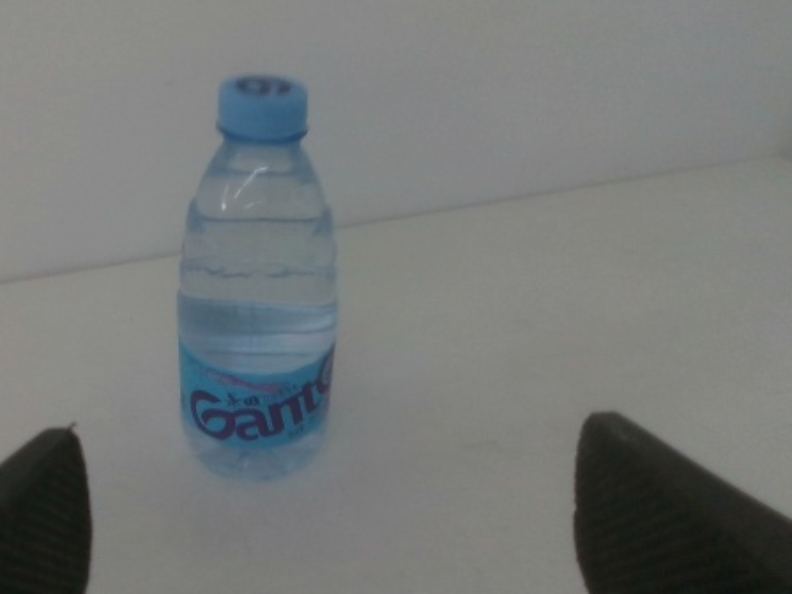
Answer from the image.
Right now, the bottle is 0.179m from the gripper tips.
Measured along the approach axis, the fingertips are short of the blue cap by 0.175m.
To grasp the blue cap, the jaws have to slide left.
